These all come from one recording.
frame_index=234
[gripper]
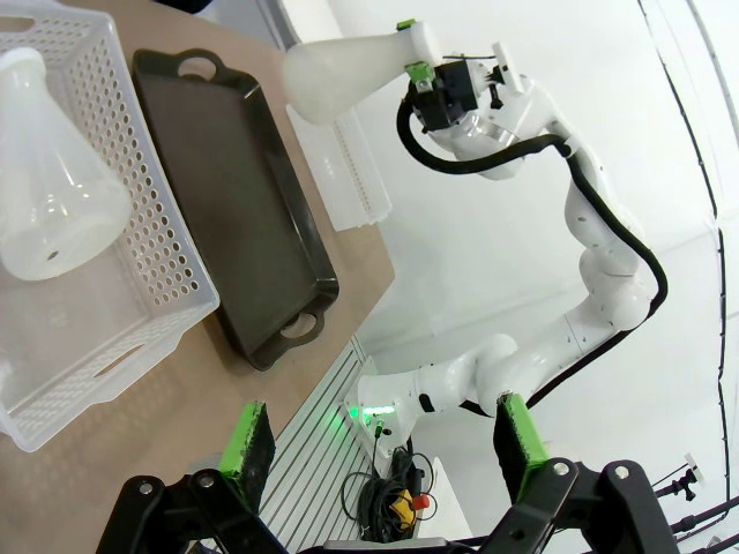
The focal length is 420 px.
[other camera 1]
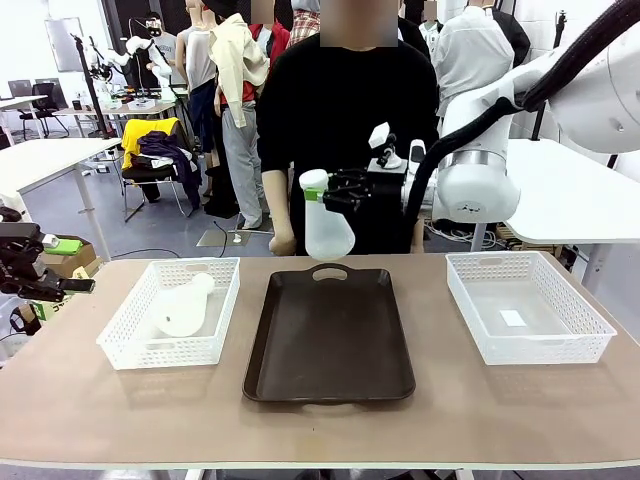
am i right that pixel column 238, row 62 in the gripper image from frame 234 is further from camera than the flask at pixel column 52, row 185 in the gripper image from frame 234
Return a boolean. True
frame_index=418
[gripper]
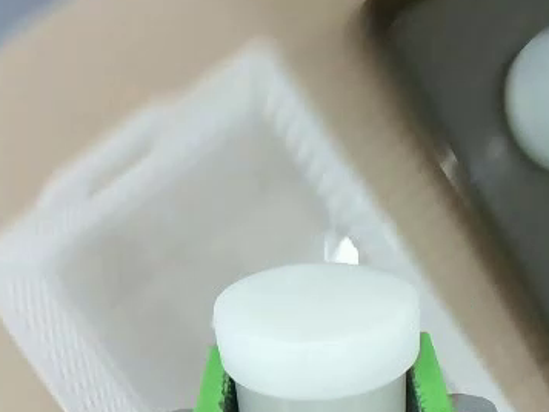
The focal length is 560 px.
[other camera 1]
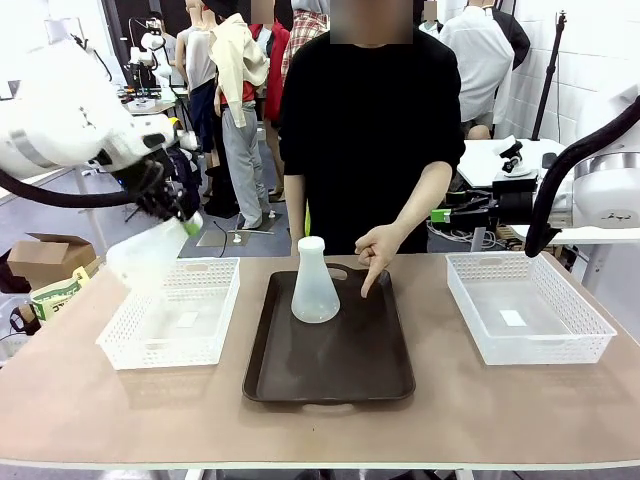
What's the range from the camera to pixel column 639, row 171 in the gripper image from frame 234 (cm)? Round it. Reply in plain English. The depth at pixel column 639, row 171 in the gripper image from frame 234 is 138 centimeters.
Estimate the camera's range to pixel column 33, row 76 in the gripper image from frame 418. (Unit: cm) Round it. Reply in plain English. From the lens, pixel column 33, row 76 in the gripper image from frame 418 is about 37 centimeters away.
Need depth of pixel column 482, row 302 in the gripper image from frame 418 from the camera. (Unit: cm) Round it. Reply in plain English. Seen from the camera, pixel column 482, row 302 in the gripper image from frame 418 lies at a depth of 37 centimeters.
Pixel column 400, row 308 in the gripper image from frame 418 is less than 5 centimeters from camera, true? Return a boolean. False
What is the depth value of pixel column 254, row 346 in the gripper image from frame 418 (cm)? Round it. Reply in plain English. The camera's distance to pixel column 254, row 346 in the gripper image from frame 418 comes out to 12 centimeters.
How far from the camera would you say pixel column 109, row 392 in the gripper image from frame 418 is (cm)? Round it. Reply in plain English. Seen from the camera, pixel column 109, row 392 in the gripper image from frame 418 lies at a depth of 34 centimeters.
